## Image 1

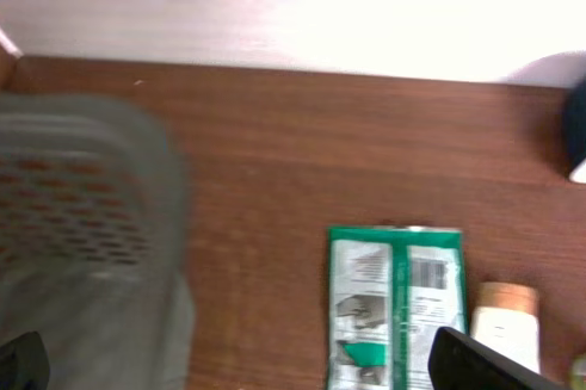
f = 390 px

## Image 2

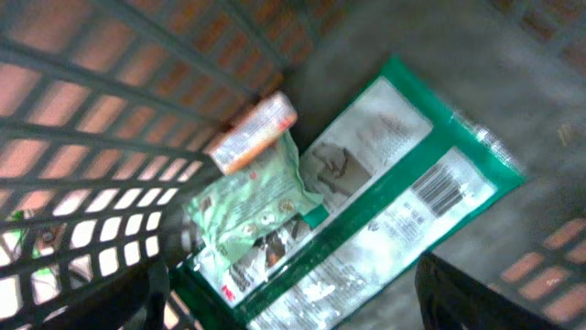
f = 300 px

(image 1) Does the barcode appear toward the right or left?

right

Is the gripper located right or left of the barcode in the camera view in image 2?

left

